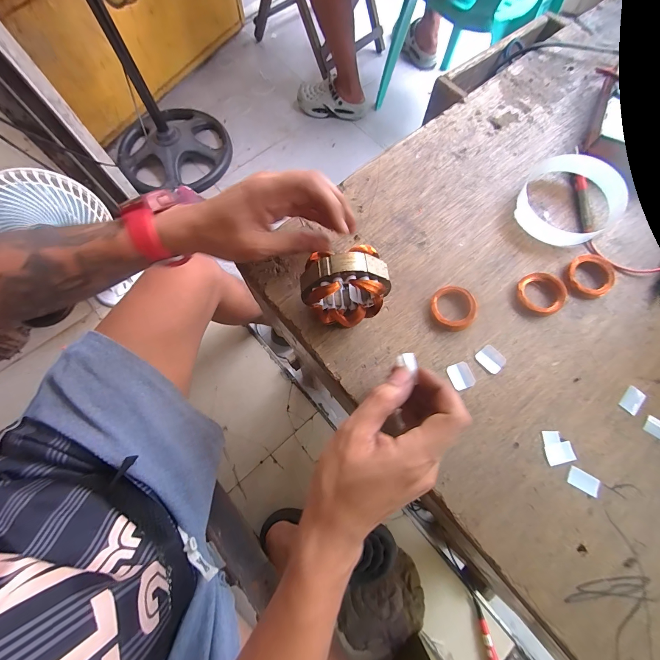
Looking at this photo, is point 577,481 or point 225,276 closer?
point 577,481

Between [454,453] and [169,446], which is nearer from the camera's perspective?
[454,453]

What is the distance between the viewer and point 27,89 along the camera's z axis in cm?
61.6

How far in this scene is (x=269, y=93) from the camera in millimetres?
1366

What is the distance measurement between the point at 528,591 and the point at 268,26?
2.09 meters

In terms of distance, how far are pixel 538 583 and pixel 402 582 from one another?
1.720 feet

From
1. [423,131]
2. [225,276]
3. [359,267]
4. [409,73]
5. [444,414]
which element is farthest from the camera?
[409,73]

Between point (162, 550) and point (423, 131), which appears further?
point (423, 131)

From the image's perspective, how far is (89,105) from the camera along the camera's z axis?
1.17m

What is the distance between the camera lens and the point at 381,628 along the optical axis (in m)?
0.62

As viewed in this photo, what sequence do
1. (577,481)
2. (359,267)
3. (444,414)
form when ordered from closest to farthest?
1. (444,414)
2. (359,267)
3. (577,481)

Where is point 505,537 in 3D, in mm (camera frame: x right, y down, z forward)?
(142, 168, 249)

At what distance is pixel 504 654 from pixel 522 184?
859 mm

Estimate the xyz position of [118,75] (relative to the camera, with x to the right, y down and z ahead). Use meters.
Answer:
(-0.772, -0.932, 1.126)

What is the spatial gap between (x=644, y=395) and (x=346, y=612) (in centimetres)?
66.6

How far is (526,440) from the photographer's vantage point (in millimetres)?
275

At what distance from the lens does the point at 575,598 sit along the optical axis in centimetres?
23.9

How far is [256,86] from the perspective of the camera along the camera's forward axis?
1389 millimetres

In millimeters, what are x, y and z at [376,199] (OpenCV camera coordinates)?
(54, -151, 356)

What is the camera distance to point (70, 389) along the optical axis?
15.18 inches

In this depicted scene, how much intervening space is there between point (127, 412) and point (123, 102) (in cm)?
138.7

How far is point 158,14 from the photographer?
1.15m

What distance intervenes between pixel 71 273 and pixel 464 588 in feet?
2.88
